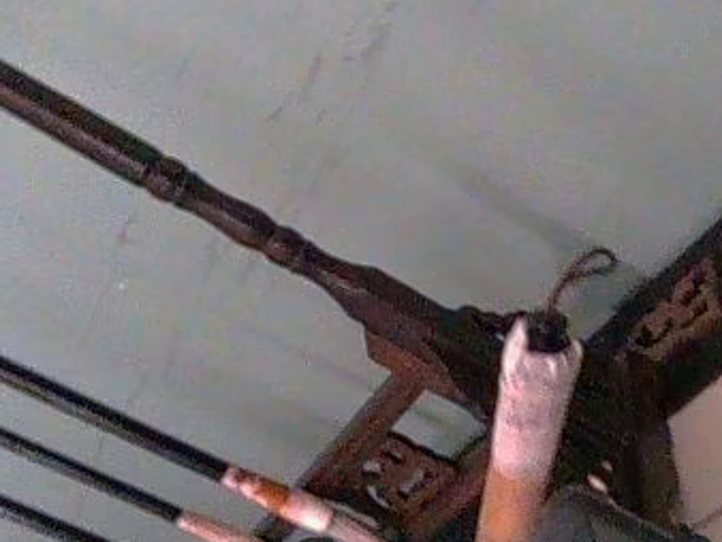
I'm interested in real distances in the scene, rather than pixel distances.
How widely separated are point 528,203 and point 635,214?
0.05 metres

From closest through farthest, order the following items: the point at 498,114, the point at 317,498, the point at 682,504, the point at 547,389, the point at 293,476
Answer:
1. the point at 547,389
2. the point at 682,504
3. the point at 317,498
4. the point at 498,114
5. the point at 293,476

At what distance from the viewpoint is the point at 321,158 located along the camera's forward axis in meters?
0.39

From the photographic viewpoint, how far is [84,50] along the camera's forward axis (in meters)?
0.37

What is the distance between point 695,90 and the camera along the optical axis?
332mm

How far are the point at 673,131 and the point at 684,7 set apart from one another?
0.05m

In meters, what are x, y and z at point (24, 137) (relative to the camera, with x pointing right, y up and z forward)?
(-0.153, 0.061, 0.410)

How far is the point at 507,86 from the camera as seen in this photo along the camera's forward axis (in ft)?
1.14

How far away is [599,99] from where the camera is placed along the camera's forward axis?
34.2 cm

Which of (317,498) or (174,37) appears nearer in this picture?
(317,498)

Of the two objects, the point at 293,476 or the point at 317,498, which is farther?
the point at 293,476

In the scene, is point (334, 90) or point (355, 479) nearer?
point (355, 479)

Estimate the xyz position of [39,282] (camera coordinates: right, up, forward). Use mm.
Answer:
(-169, -7, 470)

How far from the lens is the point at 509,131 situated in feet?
1.18

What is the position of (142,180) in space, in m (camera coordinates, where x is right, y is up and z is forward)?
(-0.065, 0.027, 0.264)

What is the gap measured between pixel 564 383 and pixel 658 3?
0.21 metres

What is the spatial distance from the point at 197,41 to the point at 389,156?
93 millimetres

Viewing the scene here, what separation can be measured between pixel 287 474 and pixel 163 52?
0.940 ft

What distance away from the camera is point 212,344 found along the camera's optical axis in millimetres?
480

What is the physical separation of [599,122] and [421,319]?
0.13m

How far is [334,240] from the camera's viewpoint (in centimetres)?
41.5

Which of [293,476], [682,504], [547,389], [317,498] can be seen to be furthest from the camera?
[293,476]

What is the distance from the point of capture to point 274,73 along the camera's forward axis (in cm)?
36.4
